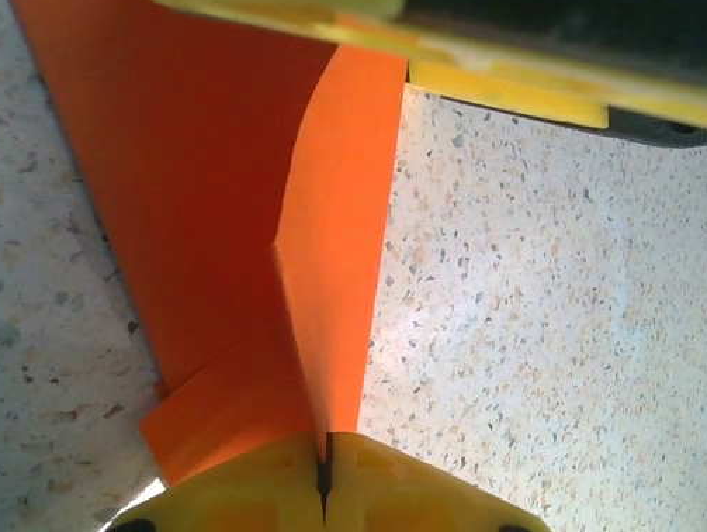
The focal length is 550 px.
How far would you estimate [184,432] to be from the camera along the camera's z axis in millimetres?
94

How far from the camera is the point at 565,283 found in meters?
0.19

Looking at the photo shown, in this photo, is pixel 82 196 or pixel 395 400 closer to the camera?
pixel 82 196

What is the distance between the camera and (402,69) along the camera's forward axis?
116mm

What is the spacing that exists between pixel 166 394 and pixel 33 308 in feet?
0.09

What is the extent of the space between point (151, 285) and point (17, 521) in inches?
1.62

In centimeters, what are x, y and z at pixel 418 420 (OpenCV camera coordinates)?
(1.6, 3.9, 14.2)

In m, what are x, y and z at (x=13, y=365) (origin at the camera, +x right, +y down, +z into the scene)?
(-0.051, 0.015, 0.078)

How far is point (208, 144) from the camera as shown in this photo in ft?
0.30

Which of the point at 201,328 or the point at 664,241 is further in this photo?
the point at 664,241

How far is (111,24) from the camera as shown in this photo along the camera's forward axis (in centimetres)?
8.1

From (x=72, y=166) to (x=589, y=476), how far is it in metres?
0.21

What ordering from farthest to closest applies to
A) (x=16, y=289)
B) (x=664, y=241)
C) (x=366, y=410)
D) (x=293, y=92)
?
(x=664, y=241) → (x=366, y=410) → (x=293, y=92) → (x=16, y=289)

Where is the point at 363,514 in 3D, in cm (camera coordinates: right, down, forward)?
(0.1, 2.9, 6.5)

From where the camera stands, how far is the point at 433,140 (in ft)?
0.45

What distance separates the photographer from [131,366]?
9.1cm

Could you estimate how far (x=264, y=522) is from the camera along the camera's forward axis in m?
0.07

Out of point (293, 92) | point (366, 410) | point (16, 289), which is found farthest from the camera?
point (366, 410)

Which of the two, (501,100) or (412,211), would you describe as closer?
(501,100)

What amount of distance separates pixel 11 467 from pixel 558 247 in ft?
0.53

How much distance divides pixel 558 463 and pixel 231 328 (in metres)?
0.14

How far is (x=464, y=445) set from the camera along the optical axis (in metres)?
0.16
